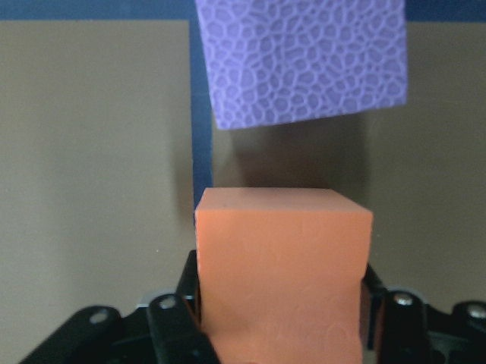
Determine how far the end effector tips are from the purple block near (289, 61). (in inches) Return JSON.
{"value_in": 3.6}
